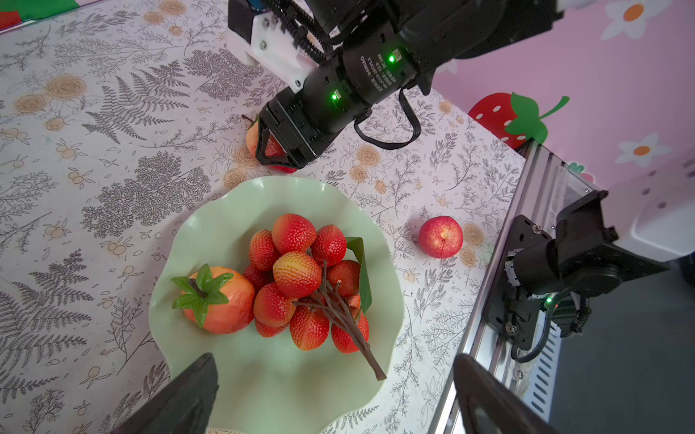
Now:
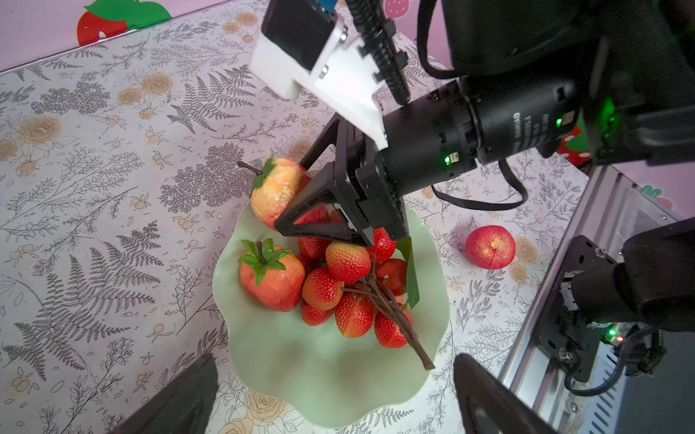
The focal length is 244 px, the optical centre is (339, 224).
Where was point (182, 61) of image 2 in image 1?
[96, 59]
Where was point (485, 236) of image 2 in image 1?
[435, 228]
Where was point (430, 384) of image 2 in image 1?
[393, 378]
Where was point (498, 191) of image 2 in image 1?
[447, 179]
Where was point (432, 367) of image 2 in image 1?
[384, 372]
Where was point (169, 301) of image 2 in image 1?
[105, 338]
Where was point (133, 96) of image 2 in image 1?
[36, 103]
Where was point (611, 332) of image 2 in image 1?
[548, 300]
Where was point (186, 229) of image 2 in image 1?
[119, 255]
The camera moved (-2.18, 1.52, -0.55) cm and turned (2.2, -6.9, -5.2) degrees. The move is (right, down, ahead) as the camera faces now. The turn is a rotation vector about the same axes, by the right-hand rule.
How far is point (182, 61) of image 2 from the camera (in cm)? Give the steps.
In image 1: (96, 59)
Lens distortion: small, but non-square pixels can throw off triangulation
Depth ~ 38.3 cm
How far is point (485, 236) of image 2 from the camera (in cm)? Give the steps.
In image 1: (435, 228)
Lens distortion: small
Corrected for the turn = (435, 228) rotated by (-2.2, 6.9, 5.2) degrees = (470, 248)
Parallax in x = 470 - 485 = -15 px
Pixels from centre = 470 - 339 = 131 px
Depth = (focal length * move right - pixels from centre * move ahead) / parallax = (244 * (-2.18) - 131 * (-0.55)) / (-15) = (-531.92 - (-72.05)) / (-15) = -459.87 / (-15) = 30.7 cm
